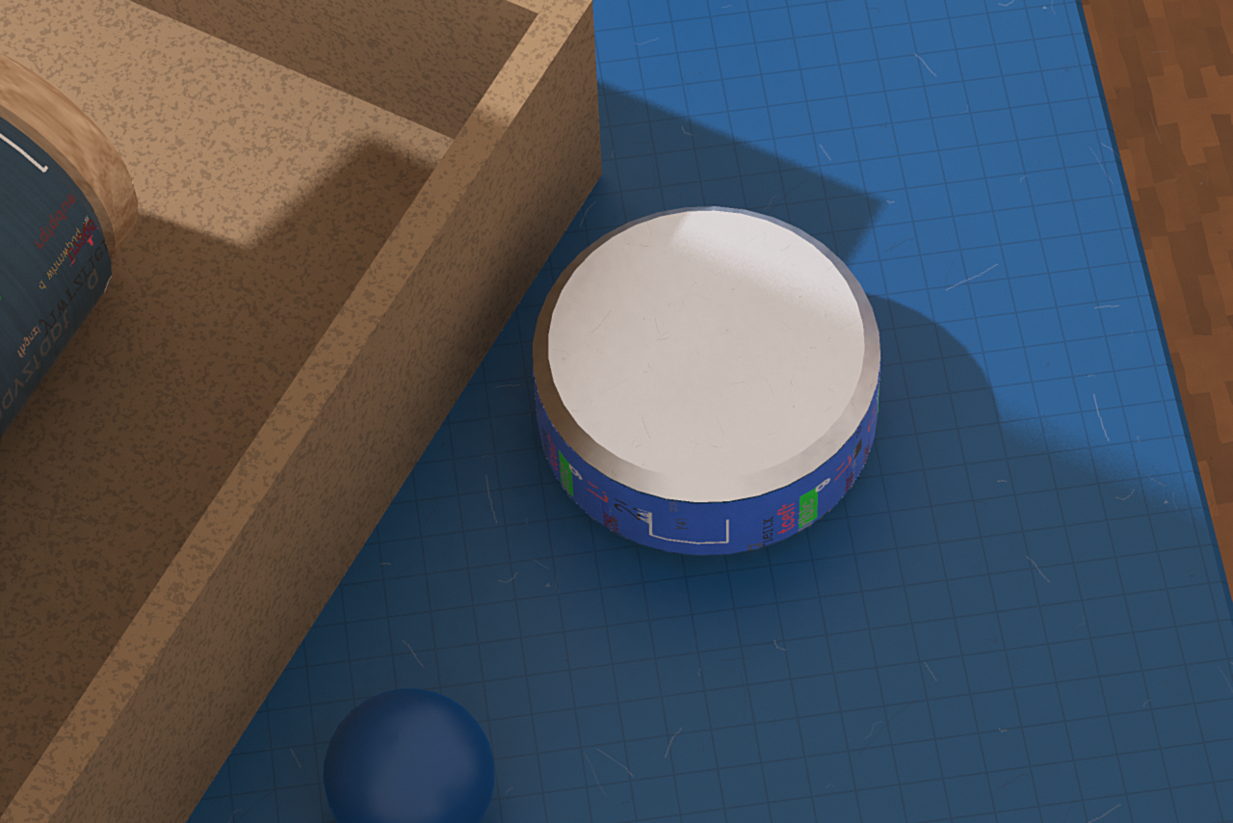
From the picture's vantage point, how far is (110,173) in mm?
921

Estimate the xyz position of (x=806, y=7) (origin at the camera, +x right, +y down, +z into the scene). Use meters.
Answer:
(0.051, -0.108, 1.014)

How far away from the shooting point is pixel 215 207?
3.222 feet

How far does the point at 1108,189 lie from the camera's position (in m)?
0.981

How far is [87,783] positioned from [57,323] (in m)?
0.136

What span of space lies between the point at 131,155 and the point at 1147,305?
0.267 m

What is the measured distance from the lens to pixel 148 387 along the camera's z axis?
3.131ft

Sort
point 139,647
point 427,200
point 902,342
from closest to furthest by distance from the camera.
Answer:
1. point 139,647
2. point 427,200
3. point 902,342

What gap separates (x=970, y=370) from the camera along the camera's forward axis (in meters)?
0.954

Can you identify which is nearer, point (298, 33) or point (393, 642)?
point (393, 642)

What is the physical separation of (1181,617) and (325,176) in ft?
0.821

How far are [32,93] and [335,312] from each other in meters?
0.102

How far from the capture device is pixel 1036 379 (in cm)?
95.2

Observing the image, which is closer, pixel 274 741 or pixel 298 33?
pixel 274 741

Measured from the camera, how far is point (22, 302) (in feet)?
2.949

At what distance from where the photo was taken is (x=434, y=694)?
2.872ft

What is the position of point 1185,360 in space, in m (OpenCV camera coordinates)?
(0.300, -0.027, 1.995)
